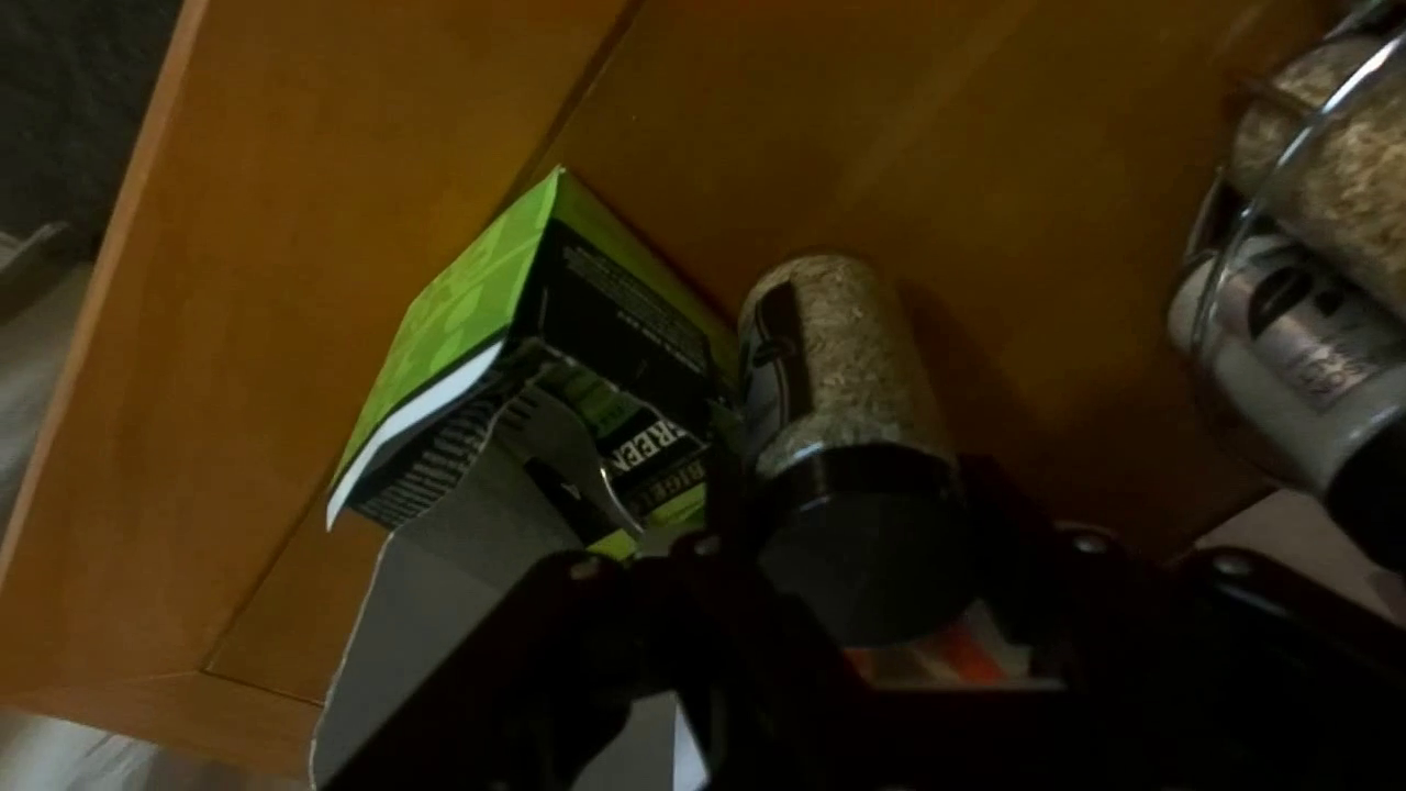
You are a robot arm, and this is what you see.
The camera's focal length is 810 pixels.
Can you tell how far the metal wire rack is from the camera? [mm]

216

